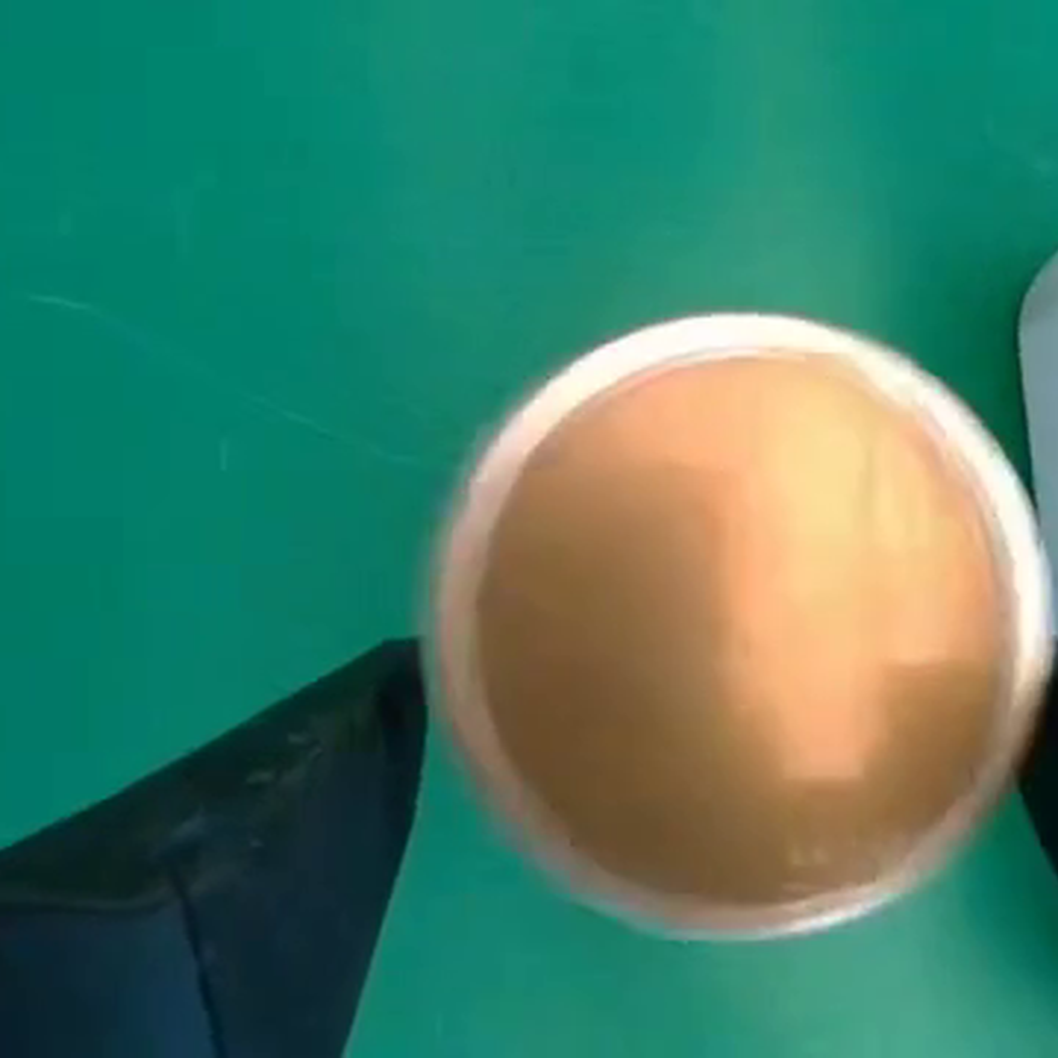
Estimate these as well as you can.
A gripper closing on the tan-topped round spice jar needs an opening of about 6 cm.
